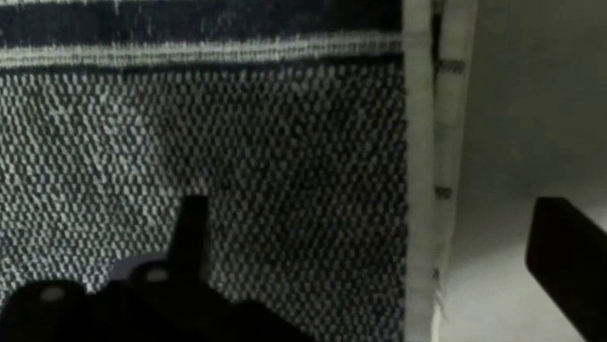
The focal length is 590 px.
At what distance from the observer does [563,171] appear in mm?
185

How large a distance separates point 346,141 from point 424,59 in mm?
33

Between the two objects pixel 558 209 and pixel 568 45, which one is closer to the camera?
pixel 558 209

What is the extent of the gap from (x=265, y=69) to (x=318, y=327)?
0.084 m

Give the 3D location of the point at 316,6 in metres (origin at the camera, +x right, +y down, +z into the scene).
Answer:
(0.004, -0.049, 0.174)

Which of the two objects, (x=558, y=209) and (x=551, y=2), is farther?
(x=551, y=2)

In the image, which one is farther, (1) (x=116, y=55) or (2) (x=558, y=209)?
(1) (x=116, y=55)

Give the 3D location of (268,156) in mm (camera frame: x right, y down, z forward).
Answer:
(-11, -5, 182)

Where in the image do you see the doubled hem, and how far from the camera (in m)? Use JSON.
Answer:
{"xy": [420, 181], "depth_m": 0.175}

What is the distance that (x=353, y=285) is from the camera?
0.613ft

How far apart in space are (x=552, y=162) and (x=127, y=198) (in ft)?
0.443

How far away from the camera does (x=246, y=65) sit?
7.05 inches

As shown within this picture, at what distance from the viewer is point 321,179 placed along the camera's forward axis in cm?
18.3

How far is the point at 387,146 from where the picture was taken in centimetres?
17.7

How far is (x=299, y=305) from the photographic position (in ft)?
0.626

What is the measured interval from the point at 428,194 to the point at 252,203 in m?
0.054

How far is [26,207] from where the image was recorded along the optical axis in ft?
0.652

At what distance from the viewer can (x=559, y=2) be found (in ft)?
0.574
